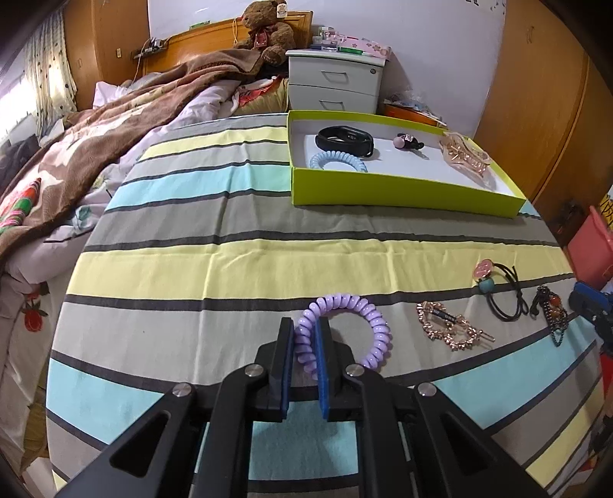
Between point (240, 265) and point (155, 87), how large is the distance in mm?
1227

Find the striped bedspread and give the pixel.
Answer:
(191,268)

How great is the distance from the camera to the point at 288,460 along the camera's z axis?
85 mm

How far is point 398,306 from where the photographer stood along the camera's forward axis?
13.7 centimetres

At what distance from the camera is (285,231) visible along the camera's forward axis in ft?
0.554

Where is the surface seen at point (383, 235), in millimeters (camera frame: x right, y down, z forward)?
(61, -22, 171)

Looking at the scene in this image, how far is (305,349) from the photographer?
119mm

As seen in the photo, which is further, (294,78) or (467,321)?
(294,78)

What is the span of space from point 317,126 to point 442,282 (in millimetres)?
232

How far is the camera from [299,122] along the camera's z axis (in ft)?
0.835

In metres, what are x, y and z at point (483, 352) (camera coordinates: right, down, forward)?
(0.123, 0.060, 0.116)

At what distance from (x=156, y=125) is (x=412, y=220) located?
65.3 centimetres

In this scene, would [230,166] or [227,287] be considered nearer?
[227,287]

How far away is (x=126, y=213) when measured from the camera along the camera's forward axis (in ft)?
0.591

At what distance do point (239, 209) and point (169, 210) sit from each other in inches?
2.67

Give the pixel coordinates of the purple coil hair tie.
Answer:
(345, 329)

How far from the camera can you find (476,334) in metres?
0.120

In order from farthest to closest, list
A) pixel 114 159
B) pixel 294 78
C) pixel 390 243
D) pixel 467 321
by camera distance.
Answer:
pixel 294 78, pixel 114 159, pixel 390 243, pixel 467 321

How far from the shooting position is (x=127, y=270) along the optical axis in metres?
0.144
